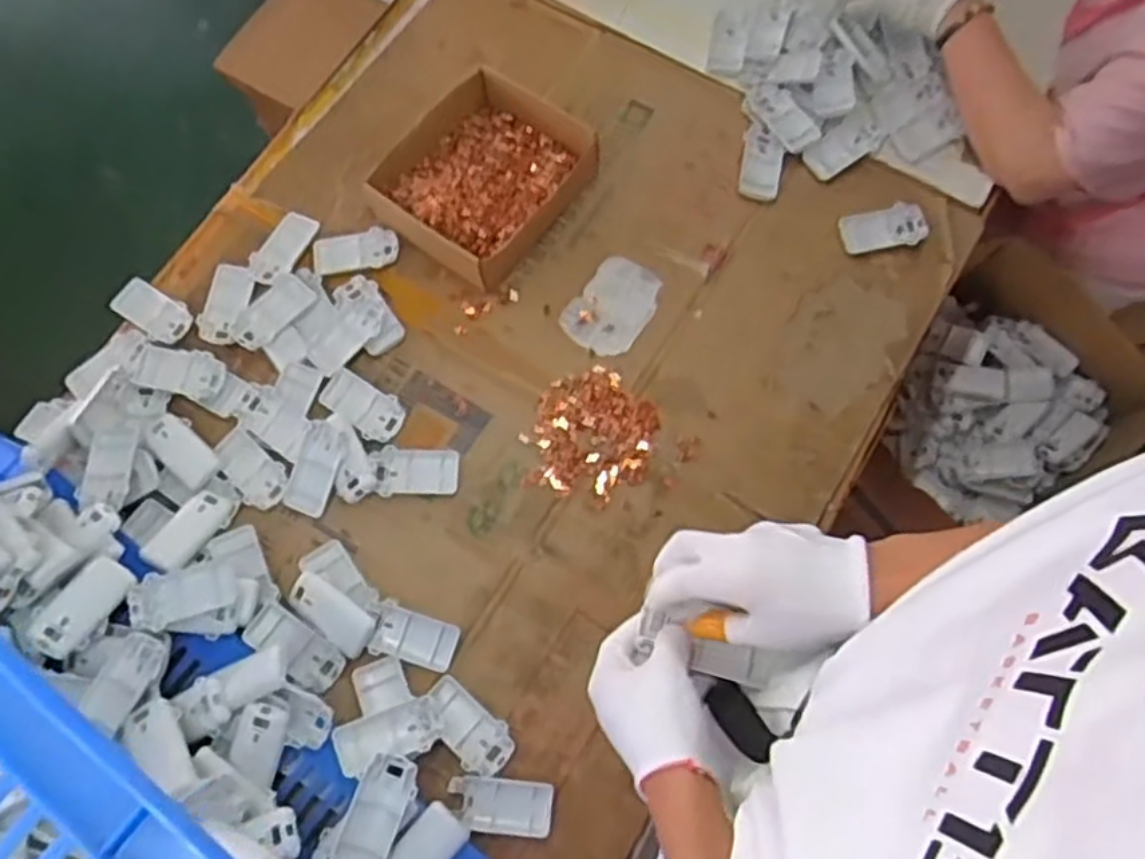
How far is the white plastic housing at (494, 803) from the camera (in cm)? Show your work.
Edges: (447, 790), (553, 801)
Actual size ≈ 9.7 cm
Size in the image = √((553 - 447)² + (801 - 790)²) = 107 px
Focal length ≈ 860 px
Depth = focal length × actual size / size in the image = 860 × 9.7 / 107 = 78.0 cm
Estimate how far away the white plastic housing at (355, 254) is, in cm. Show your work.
Edges: (312, 256), (399, 244)
Actual size ≈ 9.9 cm
Size in the image = √((399 - 312)² + (256 - 244)²) = 88 px
Depth = focal length × actual size / size in the image = 860 × 9.9 / 88 = 96.8 cm
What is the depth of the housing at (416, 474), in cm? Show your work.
Edges: (377, 472), (459, 470)
Actual size ≈ 8.4 cm
Size in the image = √((459 - 377)² + (472 - 470)²) = 82 px
Depth = focal length × actual size / size in the image = 860 × 8.4 / 82 = 88.1 cm
